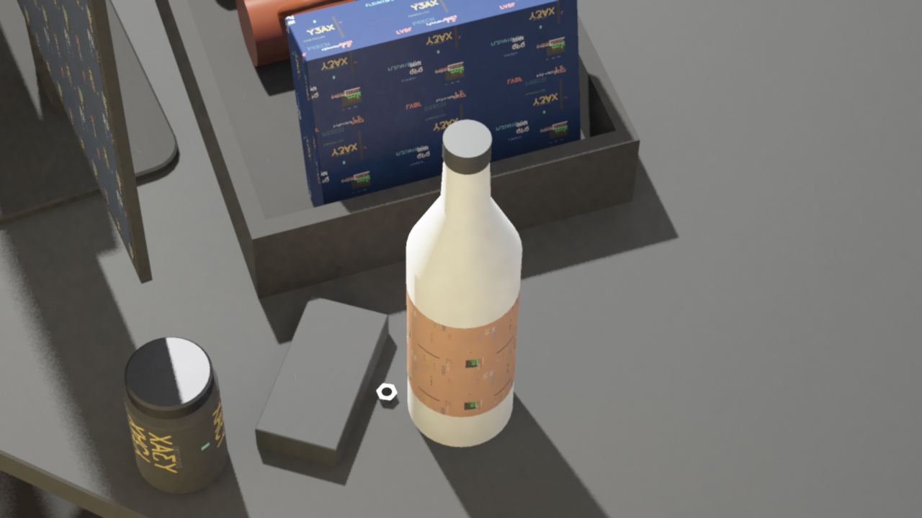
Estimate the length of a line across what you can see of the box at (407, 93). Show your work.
Real span ~ 21.0 cm
Edge pixels: (298, 108), (578, 71)
Span in the image = sqrt((578 - 298)**2 + (108 - 71)**2) = 282 px
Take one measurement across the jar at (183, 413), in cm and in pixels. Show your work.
Real span ~ 6.3 cm
Edge pixels: (128, 421), (221, 408)
Span in the image = sqrt((221 - 128)**2 + (421 - 408)**2) = 94 px
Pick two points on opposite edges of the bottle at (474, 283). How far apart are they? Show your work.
Real span ~ 7.4 cm
Edge pixels: (406, 283), (519, 283)
Span in the image = 519 - 406 = 113 px
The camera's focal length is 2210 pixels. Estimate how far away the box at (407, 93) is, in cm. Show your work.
Depth = focal length * real span / span in the image = 2210 * 21.0 / 282 = 164.6 cm
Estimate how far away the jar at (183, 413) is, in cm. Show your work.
Depth = focal length * real span / span in the image = 2210 * 6.3 / 94 = 148.1 cm
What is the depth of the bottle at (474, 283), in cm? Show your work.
Depth = focal length * real span / span in the image = 2210 * 7.4 / 113 = 144.7 cm
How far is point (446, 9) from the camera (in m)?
1.59
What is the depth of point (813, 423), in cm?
159.3
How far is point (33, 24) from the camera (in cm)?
158.5
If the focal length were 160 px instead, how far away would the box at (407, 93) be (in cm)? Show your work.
Depth = focal length * real span / span in the image = 160 * 21.0 / 282 = 11.9 cm
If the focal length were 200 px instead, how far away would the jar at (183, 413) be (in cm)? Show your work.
Depth = focal length * real span / span in the image = 200 * 6.3 / 94 = 13.4 cm
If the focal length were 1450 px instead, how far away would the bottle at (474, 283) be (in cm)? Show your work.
Depth = focal length * real span / span in the image = 1450 * 7.4 / 113 = 95.0 cm
